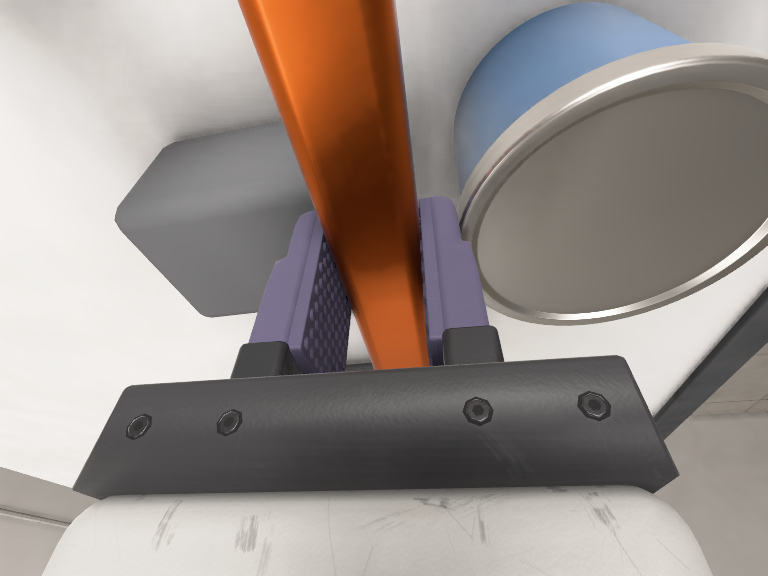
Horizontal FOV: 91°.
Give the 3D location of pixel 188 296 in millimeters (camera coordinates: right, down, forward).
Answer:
(-91, 4, 174)

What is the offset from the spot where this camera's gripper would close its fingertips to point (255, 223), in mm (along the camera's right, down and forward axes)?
(-47, -10, 9)

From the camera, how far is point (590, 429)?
2.22 inches

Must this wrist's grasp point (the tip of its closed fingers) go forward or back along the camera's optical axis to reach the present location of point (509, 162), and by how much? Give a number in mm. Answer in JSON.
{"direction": "back", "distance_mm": 32}

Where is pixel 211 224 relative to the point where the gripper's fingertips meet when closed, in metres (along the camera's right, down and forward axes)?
(-0.064, -0.010, 0.010)

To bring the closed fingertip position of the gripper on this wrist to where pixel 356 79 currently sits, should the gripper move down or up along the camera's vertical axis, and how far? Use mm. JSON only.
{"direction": "up", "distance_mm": 26}

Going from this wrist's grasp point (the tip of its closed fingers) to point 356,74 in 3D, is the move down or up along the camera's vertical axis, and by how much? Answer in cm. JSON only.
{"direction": "up", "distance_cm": 2.7}

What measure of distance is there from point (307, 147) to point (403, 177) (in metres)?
0.023

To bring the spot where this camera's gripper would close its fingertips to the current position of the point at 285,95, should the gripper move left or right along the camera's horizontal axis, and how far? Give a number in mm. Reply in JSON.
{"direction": "left", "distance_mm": 19}

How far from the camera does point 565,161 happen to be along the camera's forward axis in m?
0.100

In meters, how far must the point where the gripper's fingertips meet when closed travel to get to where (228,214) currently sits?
0.058

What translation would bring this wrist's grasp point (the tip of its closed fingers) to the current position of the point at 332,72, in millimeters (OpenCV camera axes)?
(-9, -27, -59)

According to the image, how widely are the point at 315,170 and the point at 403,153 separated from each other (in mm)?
21

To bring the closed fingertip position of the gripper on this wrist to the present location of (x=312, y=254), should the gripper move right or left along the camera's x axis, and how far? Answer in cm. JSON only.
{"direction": "left", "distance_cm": 1.9}

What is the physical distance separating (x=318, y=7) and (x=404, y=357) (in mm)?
119

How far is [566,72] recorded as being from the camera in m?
0.103

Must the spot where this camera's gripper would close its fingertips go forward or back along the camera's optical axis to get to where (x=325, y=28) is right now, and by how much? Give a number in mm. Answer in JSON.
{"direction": "back", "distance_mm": 64}

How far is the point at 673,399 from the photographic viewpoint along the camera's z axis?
374 mm

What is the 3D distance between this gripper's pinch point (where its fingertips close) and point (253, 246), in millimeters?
55

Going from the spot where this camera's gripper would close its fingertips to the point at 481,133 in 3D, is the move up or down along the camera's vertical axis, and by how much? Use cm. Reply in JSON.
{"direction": "up", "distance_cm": 3.7}
